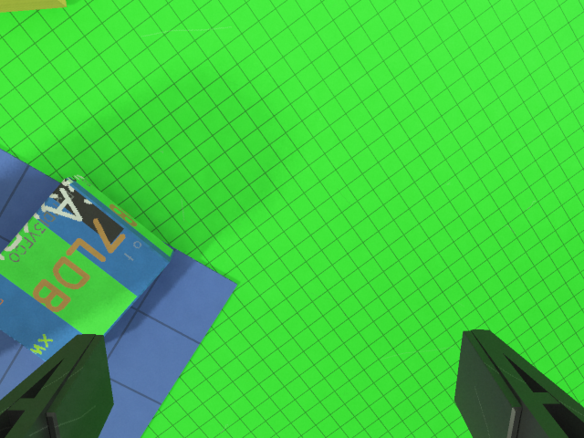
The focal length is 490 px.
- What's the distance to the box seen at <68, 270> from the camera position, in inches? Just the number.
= 8.0
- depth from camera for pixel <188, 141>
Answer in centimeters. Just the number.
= 22.3
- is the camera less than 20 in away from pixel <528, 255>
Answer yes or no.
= yes
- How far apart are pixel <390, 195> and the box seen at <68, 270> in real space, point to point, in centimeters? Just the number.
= 14.9
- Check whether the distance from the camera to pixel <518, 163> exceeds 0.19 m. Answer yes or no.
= yes
